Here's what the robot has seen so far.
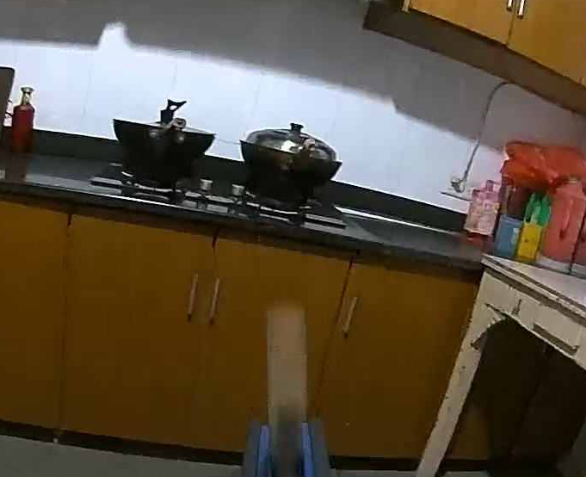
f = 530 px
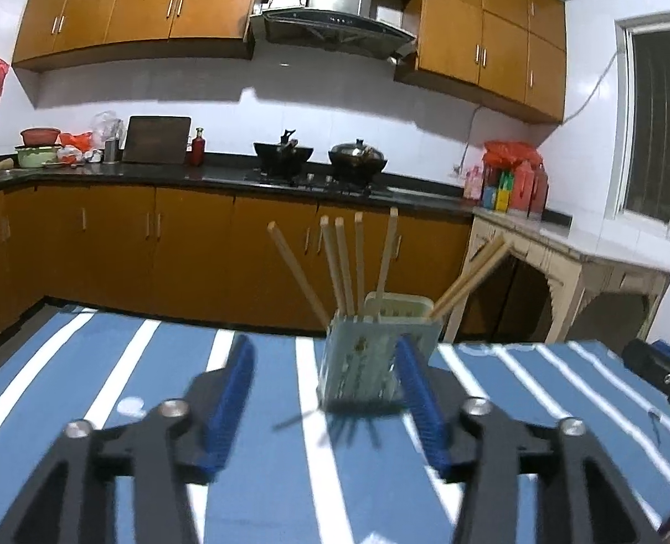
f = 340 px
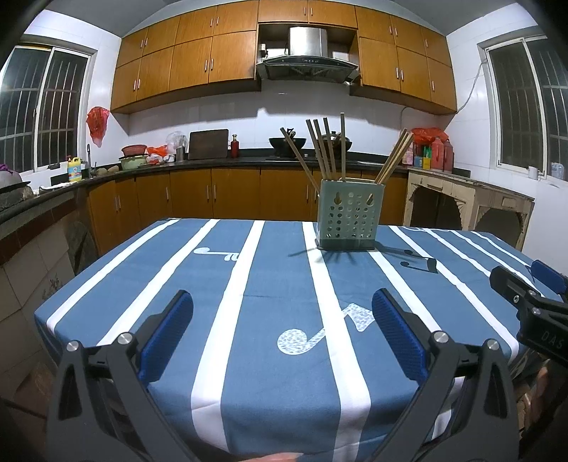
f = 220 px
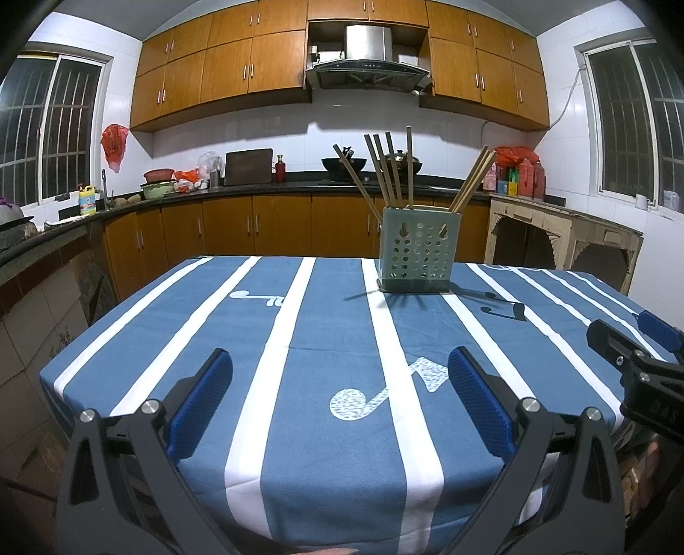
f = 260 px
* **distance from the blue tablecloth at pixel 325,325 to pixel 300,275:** 0.2 meters
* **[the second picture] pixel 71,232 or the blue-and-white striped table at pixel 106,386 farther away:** pixel 71,232
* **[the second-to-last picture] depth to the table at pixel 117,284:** 0.3 meters
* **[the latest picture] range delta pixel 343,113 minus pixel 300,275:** 1.3 meters
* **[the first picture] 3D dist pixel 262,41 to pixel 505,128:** 1.1 meters
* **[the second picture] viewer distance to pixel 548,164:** 1.9 meters
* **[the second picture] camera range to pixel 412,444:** 0.4 meters
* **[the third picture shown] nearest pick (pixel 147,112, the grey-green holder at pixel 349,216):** the grey-green holder at pixel 349,216
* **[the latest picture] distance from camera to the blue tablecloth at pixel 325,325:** 0.3 meters
